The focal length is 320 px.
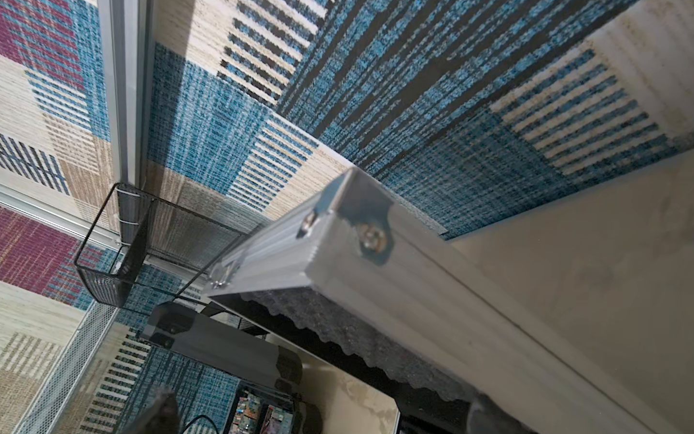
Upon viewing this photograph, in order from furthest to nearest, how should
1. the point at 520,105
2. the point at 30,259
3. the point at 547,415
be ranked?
the point at 30,259 → the point at 520,105 → the point at 547,415

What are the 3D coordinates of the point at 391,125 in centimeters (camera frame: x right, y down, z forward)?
(4.1, -8.1, 31.7)

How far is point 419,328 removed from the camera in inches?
3.46

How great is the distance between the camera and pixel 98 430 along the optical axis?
64.3 centimetres

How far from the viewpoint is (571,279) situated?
27.0 cm

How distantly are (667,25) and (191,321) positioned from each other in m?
0.48

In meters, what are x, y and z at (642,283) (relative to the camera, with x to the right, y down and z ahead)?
(0.196, 0.041, 0.230)

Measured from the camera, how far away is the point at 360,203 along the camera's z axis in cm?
8.8

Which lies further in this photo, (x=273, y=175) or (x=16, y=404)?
(x=16, y=404)

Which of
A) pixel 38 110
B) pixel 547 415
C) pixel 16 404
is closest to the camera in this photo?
pixel 547 415

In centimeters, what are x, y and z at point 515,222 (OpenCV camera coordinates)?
(16.7, 0.5, 33.9)

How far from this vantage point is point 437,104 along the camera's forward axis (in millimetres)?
286

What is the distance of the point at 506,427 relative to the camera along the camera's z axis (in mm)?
81

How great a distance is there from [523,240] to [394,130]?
156mm

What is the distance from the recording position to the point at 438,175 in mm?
355

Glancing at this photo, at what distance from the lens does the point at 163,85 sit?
0.33 metres

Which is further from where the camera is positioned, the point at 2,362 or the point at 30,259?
the point at 30,259

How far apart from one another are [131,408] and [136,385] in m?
0.04

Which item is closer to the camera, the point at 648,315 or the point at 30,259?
the point at 648,315

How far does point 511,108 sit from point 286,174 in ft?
0.86

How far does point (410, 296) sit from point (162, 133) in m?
0.42

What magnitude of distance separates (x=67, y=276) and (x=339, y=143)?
741 mm

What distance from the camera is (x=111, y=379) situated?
681 mm
